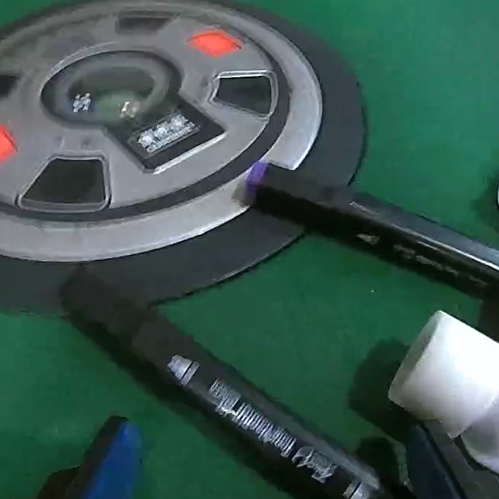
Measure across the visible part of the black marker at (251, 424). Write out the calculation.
Physical size ~ 1.3 cm
Edges: (241, 439), (270, 398)
Size in pixels = sqrt((270 - 241)**2 + (439 - 398)**2) = 50 px
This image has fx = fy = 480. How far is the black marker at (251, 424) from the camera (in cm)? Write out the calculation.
Distance = focal length * physical size / size in pixels = 480 * 1.3 / 50 = 12.5 cm
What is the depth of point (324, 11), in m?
0.270
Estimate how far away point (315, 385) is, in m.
0.145
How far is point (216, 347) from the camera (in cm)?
14.7
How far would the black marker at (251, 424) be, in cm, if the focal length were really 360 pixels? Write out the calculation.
Distance = focal length * physical size / size in pixels = 360 * 1.3 / 50 = 9.4 cm
